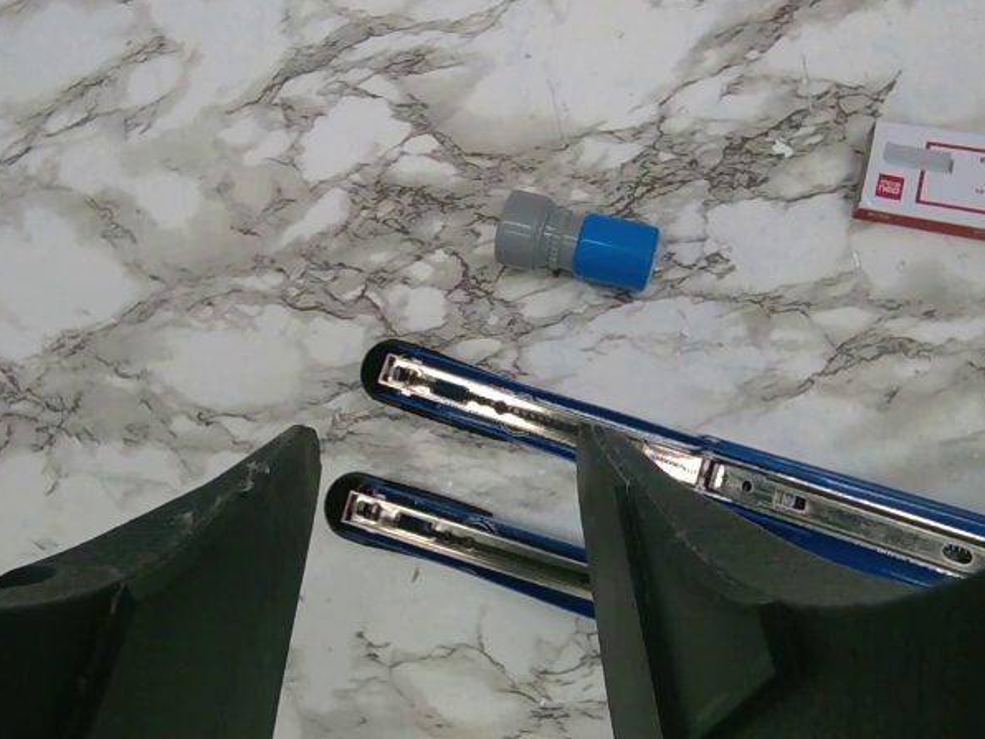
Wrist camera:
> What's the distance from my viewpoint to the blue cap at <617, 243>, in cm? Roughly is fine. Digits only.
29
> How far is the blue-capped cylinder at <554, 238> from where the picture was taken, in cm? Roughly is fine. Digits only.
29
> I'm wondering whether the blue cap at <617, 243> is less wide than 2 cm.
no
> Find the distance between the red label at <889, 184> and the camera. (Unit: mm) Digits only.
284
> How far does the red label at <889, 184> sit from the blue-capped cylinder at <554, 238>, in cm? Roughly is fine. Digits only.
14
